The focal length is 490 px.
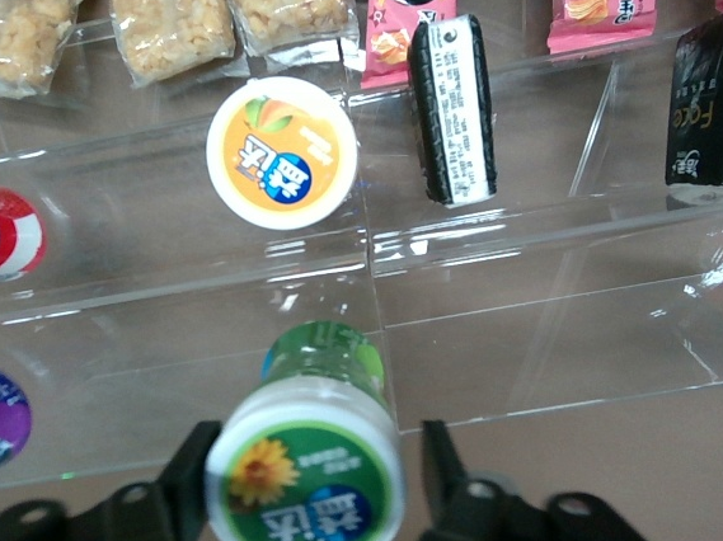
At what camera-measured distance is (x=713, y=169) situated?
0.210 meters

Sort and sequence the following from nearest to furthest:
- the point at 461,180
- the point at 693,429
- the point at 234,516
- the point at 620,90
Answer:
the point at 234,516, the point at 461,180, the point at 620,90, the point at 693,429

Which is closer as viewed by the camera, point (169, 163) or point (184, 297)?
point (184, 297)

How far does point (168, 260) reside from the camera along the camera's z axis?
0.353 meters

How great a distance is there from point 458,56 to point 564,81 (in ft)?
0.562

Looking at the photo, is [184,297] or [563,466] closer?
[184,297]

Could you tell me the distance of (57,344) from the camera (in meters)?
0.213

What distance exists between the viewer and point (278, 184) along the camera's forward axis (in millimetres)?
177

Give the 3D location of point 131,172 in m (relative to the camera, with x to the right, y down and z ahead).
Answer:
(-0.162, -0.069, 0.342)

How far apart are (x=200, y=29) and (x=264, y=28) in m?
0.037

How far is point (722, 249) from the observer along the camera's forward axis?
0.344 meters

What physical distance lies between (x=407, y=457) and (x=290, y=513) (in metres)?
0.267

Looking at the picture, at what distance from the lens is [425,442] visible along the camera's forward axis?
132mm

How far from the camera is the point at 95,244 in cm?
35.1

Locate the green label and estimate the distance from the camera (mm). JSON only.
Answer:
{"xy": [308, 471], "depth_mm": 126}

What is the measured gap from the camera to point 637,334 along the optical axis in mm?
357

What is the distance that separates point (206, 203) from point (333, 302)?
17.7 cm

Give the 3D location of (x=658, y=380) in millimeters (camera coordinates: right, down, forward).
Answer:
(221, 82, 363)
